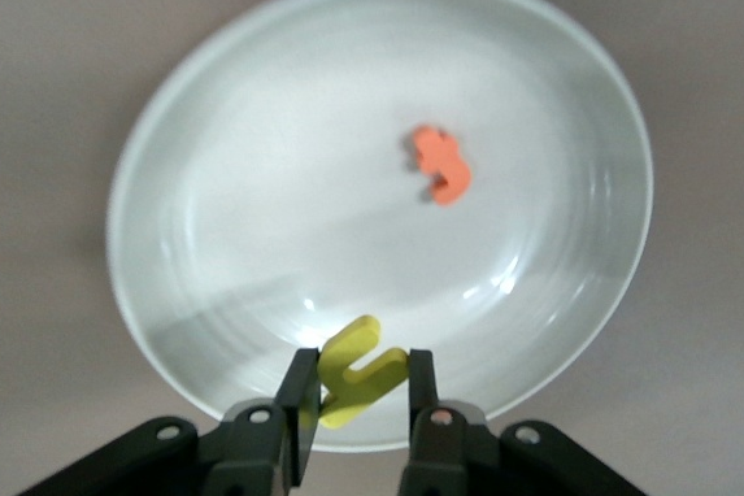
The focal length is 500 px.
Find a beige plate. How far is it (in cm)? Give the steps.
Position in the image: (240, 143)
Opposite edges: (111, 192), (652, 195)
Size in the image = √((652 - 111)² + (195 - 192)²) = 541 px
Physical size ≈ 19.1 cm
Depth = focal length · physical size / size in the image = 500 · 19.1 / 541 = 17.7 cm
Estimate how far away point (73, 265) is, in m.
0.19
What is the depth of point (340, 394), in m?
0.15
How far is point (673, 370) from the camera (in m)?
0.29
